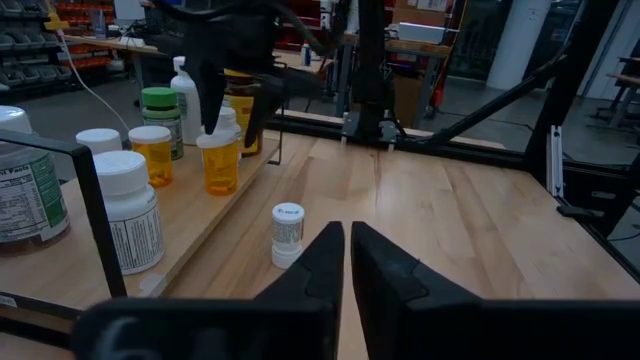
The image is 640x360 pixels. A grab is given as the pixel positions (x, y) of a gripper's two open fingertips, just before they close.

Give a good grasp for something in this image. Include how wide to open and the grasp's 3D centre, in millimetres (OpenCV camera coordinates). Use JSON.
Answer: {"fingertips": [[262, 233], [312, 235]], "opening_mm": 55, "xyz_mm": [-38, 57, 358]}

